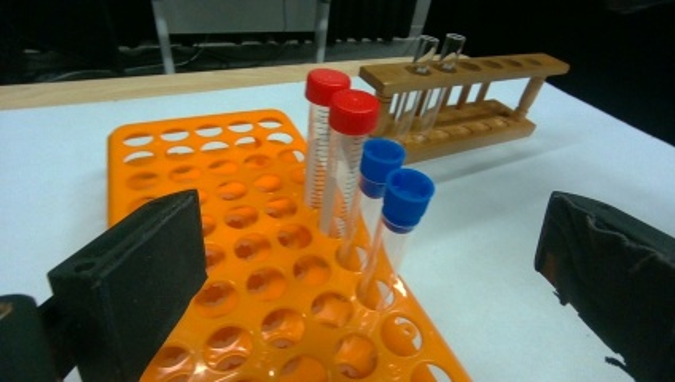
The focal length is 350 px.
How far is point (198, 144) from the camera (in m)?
0.230
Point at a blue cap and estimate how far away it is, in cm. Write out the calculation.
Pixel: (408, 193)
Opposite edges: (391, 228), (416, 170)
Size in the image = sqrt((416 - 391)^2 + (228 - 170)^2) = 63 px
Actual size ≈ 2.2 cm
Depth = focal length * actual size / size in the image = 350 * 2.2 / 63 = 12.2 cm
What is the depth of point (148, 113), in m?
0.336
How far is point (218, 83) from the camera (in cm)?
44.5
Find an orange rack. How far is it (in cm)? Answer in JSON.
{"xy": [277, 323], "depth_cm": 14.9}
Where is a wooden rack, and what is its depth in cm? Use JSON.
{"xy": [476, 123], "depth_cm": 38.4}
